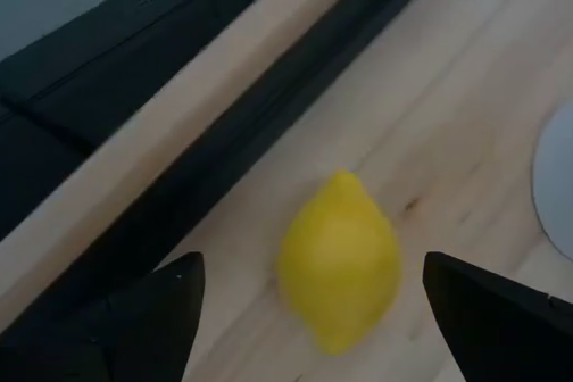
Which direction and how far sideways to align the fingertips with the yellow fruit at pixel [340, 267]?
0.7 centimetres to the right
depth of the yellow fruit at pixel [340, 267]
Around 11.1 centimetres
